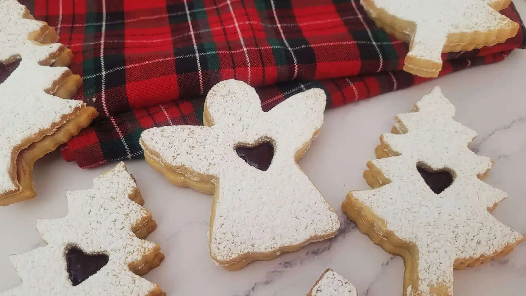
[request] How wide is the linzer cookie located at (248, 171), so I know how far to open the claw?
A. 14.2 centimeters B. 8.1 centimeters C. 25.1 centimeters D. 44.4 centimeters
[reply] B. 8.1 centimeters
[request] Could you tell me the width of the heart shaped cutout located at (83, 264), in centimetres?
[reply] 1.9 centimeters
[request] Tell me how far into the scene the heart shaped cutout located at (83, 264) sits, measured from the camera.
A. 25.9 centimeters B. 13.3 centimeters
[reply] A. 25.9 centimeters
